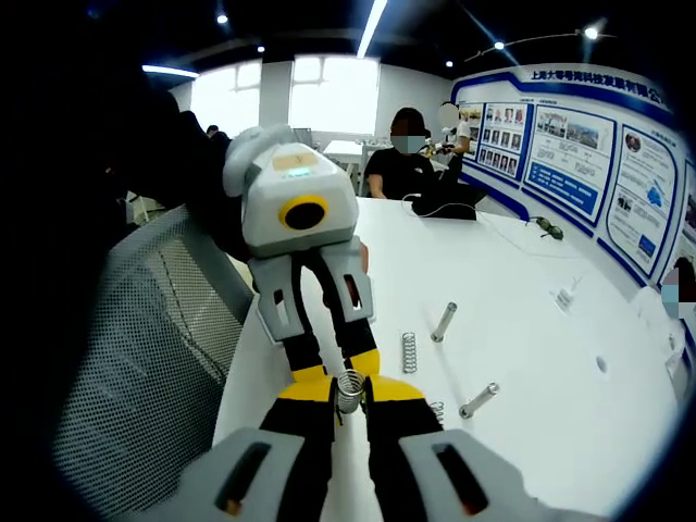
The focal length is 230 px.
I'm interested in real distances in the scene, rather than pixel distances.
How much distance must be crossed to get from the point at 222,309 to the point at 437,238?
46.7 cm

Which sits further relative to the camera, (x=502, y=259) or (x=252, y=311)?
(x=502, y=259)

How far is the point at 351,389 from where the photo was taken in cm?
11.9

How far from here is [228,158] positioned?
0.110 metres

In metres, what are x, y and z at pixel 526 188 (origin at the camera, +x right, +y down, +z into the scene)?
(2.099, -0.962, 2.028)

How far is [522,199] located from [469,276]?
2.707m

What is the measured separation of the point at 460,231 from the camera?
0.573 meters

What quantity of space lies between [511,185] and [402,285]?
9.852 feet

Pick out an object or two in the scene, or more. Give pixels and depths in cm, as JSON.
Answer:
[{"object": "pin", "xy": [445, 320], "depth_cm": 24.7}]

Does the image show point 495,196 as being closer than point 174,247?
No

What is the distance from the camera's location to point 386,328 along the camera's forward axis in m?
0.281

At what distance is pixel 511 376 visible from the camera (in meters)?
0.214

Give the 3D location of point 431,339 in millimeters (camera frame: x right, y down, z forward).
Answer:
(101, 90, 269)

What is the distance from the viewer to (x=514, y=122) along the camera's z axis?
195.5cm

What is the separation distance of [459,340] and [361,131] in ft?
15.295

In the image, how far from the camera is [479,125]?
9.093 feet

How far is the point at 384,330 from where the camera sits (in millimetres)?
280
